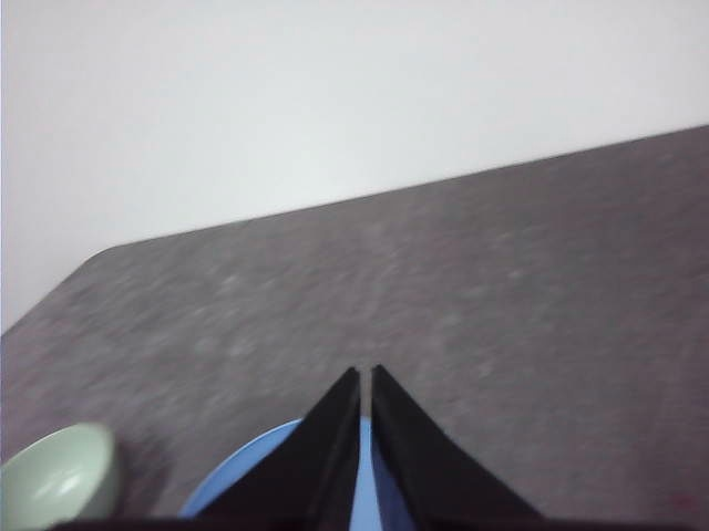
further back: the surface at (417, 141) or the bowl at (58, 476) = surface at (417, 141)
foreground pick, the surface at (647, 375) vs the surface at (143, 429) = surface at (647, 375)
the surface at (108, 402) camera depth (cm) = 57.8
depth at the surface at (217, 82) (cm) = 76.8
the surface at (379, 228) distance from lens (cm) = 71.3
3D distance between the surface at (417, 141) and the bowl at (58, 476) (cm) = 60.0
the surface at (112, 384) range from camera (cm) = 60.5
